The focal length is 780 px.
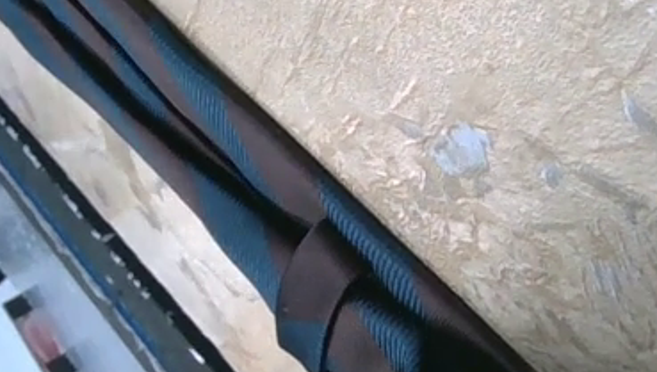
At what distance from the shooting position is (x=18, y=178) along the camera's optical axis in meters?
0.492

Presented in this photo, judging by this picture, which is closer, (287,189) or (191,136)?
(287,189)

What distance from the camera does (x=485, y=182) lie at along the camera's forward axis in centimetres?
11.7

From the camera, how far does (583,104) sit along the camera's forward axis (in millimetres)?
92

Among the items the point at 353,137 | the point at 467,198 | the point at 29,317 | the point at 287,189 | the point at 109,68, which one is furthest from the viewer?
the point at 29,317

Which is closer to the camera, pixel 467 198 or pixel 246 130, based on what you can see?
pixel 467 198

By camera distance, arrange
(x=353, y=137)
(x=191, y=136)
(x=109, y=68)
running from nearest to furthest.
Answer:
(x=353, y=137) → (x=191, y=136) → (x=109, y=68)

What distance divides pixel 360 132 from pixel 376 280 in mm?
32

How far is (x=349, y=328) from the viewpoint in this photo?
0.161 meters

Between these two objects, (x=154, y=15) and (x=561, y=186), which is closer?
(x=561, y=186)

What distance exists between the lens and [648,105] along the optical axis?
0.276 ft

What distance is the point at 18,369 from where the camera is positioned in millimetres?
2682

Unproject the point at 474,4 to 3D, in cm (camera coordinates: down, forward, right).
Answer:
(-2.4, 10.0, 1.9)

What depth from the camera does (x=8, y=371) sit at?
105.63 inches

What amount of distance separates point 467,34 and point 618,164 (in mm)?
27

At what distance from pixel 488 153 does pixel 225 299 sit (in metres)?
0.183

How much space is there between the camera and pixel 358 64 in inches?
5.12

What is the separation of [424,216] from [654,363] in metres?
0.048

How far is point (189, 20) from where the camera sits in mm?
178

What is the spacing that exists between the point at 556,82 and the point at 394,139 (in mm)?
42

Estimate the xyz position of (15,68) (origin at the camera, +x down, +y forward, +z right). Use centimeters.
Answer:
(-5.3, 37.0, -14.0)

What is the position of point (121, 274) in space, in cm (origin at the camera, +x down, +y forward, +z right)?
(4.5, 40.7, -10.3)

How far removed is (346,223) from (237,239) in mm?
45
